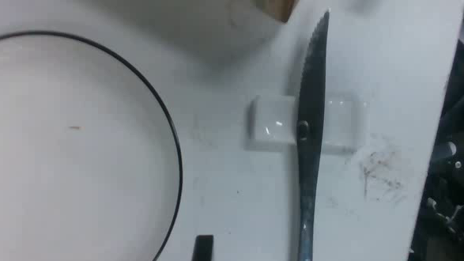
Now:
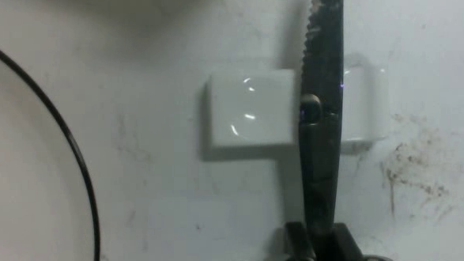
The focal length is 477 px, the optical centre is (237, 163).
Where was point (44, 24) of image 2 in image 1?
[156, 55]
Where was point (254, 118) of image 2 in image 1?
[282, 124]
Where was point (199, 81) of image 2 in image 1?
[248, 99]
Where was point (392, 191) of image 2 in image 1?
[366, 182]
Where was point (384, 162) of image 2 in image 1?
[362, 162]
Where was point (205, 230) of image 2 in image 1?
[242, 194]
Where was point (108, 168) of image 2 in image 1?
[186, 148]
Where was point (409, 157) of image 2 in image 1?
[379, 161]
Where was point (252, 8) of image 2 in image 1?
[287, 56]
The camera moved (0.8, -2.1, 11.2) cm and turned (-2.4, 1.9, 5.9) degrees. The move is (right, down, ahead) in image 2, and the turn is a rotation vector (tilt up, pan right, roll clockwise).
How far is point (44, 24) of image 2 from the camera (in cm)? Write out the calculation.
Same point in image 1: (156, 55)
Lens distortion: small
Without the rotation = (156, 55) rotated by (2.4, -1.9, -5.9) degrees = (127, 43)
Shift in x = 127 - 44 = 83 px
Pixels from centre = 127 - 237 = -110 px
Depth = (focal length * move right - pixels from centre * move ahead) / shift = (477 * 0.8 - (-110) * 11.2) / 83 = (381.6 - (-1232)) / 83 = 1613.6 / 83 = 19.4 cm
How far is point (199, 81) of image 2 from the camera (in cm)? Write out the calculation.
Same point in image 1: (248, 99)
Lens distortion: small
Without the rotation = (248, 99) rotated by (2.4, -1.9, -5.9) degrees = (225, 79)
Shift in x = 225 - 199 = 26 px
Pixels from centre = 225 - 237 = -12 px
Depth = (focal length * move right - pixels from centre * move ahead) / shift = (477 * 0.8 - (-12) * 11.2) / 26 = (381.6 - (-134.4)) / 26 = 516 / 26 = 19.8 cm
